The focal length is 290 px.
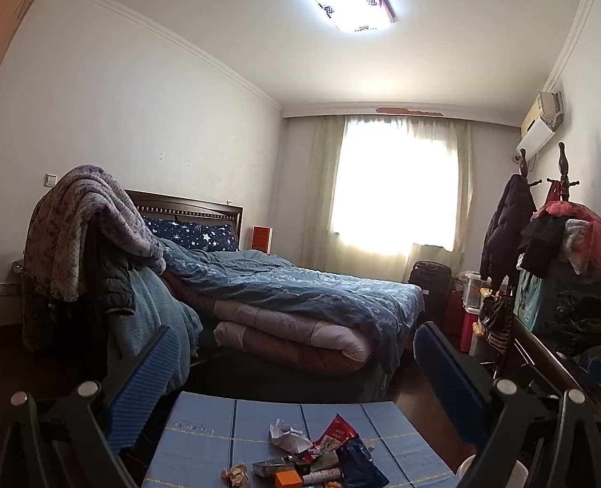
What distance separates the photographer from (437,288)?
2756 mm

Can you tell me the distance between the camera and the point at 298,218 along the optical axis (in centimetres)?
379.6

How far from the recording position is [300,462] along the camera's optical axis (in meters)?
0.414

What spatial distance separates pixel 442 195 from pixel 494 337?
1836mm

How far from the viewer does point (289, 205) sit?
12.643 ft

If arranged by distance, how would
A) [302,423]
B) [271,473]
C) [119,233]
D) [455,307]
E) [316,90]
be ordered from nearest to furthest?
[271,473]
[302,423]
[119,233]
[455,307]
[316,90]

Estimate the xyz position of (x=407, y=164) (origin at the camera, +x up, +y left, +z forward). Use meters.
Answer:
(0.939, -1.267, 3.188)

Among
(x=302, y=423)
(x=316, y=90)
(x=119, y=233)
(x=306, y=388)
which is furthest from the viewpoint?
(x=316, y=90)

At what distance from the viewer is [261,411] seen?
2.021 feet

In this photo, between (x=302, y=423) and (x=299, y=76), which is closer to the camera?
(x=302, y=423)

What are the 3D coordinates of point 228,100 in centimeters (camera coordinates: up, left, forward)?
(161.5, 80.9, 291.4)

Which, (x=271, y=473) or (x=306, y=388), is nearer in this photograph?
(x=271, y=473)

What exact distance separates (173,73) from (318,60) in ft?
4.598

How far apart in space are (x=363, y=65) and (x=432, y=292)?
7.841 feet

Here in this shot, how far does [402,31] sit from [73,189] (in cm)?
236.5

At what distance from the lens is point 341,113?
347.6 centimetres

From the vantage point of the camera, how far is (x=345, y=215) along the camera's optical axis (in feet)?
11.557

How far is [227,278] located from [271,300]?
232mm

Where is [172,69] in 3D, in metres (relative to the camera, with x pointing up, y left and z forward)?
(1.617, 1.188, 2.148)

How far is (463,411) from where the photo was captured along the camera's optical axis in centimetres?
6.9

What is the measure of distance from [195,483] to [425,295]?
2849 mm

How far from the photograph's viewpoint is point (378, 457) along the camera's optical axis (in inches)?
18.56
